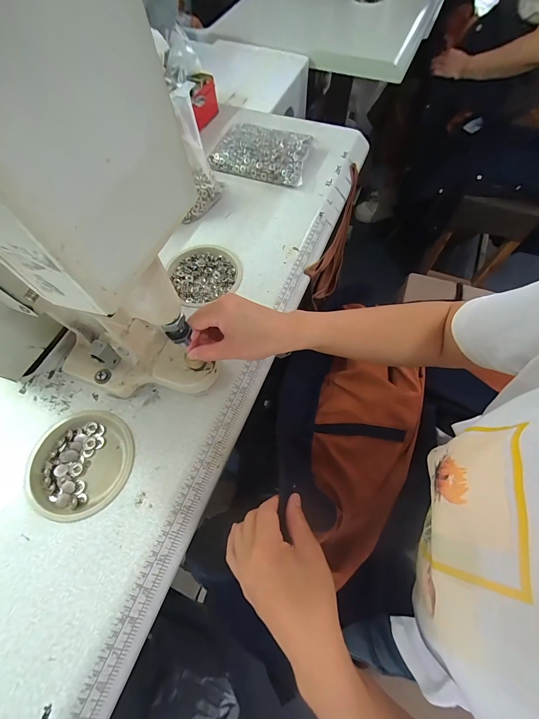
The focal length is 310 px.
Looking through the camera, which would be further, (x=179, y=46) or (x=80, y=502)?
(x=179, y=46)

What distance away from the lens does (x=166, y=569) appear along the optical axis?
0.322 metres

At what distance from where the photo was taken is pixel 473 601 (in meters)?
0.196

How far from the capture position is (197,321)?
0.324 m

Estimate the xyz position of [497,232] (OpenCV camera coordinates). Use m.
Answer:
(0.706, -0.393, 0.947)

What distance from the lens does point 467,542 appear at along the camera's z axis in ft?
0.697

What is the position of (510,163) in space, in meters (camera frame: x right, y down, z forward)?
(0.682, -0.556, 0.865)

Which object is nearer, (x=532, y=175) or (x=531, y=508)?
(x=531, y=508)

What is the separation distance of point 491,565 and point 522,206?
106.8 cm

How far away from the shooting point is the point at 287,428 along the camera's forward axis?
1.511 ft

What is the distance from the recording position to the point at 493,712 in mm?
178

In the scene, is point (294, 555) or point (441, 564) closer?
point (441, 564)

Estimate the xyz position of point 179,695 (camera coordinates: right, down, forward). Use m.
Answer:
(-0.206, 0.768, 0.697)

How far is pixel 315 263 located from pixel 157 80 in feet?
1.210

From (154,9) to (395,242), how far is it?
976 millimetres

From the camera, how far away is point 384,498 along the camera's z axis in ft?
1.343

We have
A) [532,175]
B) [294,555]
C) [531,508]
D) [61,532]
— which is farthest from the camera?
[532,175]

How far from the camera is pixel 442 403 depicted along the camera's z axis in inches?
19.97

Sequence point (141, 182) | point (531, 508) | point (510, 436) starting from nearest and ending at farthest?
point (141, 182)
point (531, 508)
point (510, 436)

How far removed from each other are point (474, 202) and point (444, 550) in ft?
3.366

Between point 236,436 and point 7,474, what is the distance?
265 millimetres

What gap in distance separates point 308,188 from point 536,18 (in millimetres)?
951

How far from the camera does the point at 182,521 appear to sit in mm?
338
